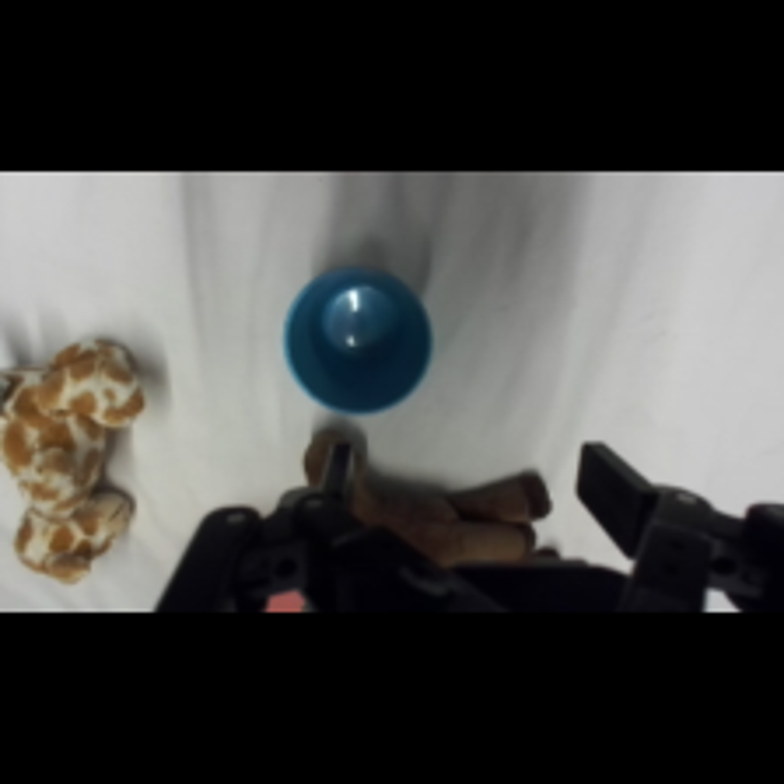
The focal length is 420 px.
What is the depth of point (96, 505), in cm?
30.9
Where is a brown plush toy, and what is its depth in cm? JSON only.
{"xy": [439, 505], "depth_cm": 31.1}
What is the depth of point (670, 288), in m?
0.30
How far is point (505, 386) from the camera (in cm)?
31.8
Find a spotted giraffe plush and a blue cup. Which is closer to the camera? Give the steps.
Spotted giraffe plush: at (68, 460), depth ≈ 25.0 cm
Blue cup: at (358, 341), depth ≈ 29.2 cm
Compare the depths: 25.0 < 29.2
Closer to the camera: spotted giraffe plush
